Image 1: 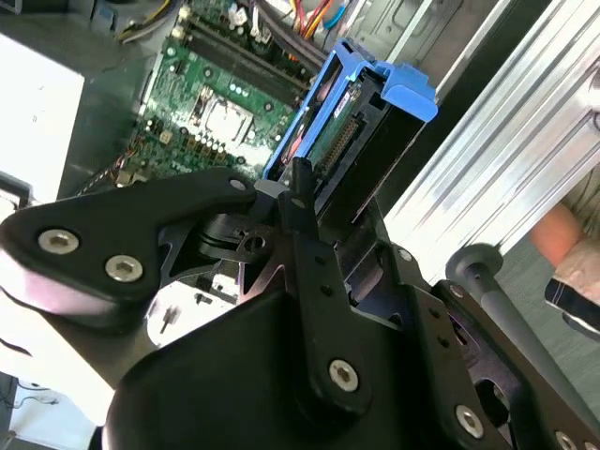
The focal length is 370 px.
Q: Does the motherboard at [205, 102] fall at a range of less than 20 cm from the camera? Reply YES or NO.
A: NO.
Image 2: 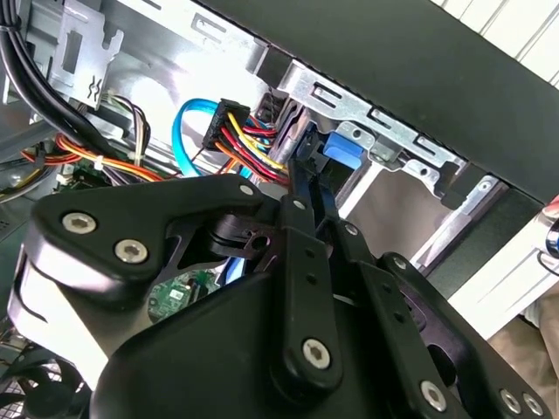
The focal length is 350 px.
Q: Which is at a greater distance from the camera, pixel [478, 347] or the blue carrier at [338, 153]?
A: The blue carrier at [338, 153].
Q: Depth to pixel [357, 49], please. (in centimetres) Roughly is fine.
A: 12 cm.
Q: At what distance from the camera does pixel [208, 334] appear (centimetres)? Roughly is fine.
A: 7 cm.
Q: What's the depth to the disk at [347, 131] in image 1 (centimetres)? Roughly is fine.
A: 14 cm.
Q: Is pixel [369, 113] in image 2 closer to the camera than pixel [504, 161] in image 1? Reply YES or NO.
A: YES.
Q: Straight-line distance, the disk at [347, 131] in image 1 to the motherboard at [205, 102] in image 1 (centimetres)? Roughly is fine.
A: 32 cm.
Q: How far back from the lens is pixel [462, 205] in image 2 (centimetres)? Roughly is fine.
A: 15 cm.
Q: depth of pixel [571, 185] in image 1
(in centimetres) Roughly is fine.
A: 47 cm.
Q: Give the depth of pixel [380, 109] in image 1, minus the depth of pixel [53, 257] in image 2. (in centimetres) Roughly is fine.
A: 7 cm.
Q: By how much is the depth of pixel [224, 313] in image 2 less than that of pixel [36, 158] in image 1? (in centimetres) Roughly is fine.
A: 24 cm.
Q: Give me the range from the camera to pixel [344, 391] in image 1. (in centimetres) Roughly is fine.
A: 6 cm.
